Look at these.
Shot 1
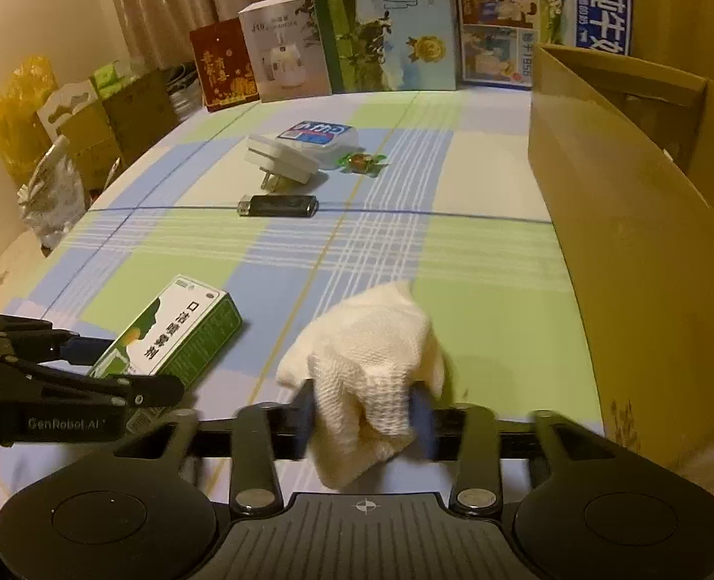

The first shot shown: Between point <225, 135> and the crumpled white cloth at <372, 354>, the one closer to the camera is the crumpled white cloth at <372, 354>.
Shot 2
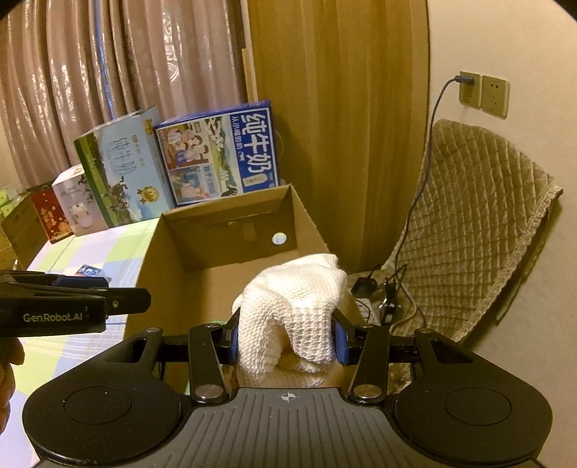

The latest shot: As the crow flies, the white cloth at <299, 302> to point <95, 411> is 9 cm.
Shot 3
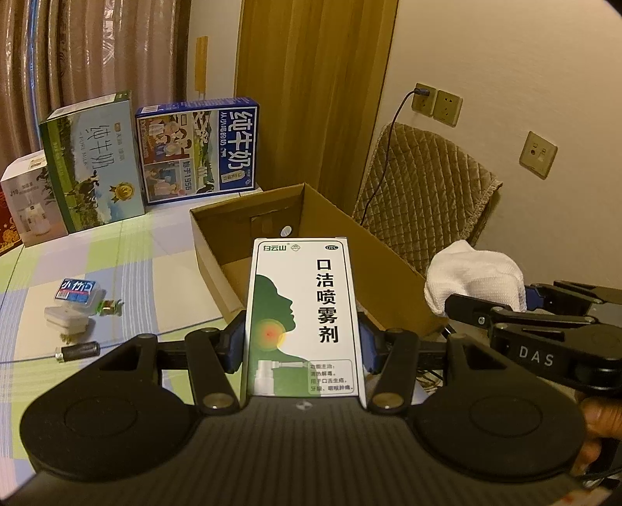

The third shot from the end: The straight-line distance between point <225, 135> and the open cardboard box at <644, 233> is 55 cm.
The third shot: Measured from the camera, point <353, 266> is 46 cm away.
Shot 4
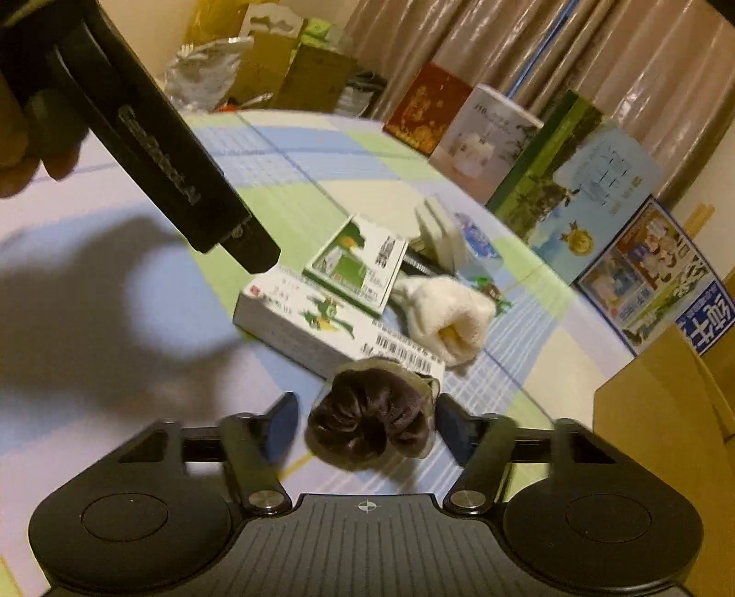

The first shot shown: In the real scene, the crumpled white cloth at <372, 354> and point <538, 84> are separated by 28 cm, point to point.
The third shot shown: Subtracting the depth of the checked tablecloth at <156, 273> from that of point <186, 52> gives 63 cm.
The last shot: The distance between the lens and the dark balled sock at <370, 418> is 13 cm.
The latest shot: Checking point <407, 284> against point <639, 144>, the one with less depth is point <407, 284>.
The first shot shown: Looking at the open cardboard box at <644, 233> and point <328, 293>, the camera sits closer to the open cardboard box at <644, 233>.
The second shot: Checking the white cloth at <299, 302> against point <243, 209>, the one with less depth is the white cloth at <299, 302>.
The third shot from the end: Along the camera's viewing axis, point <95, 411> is 4 cm out.
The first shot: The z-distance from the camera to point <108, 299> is 30 cm.
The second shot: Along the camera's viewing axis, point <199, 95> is 124 cm out.
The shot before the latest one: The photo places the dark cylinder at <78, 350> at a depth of 31 cm.
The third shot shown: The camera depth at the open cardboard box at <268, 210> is 49 cm.
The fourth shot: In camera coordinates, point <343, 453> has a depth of 15 cm.
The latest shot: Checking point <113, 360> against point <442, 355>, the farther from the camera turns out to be point <442, 355>.
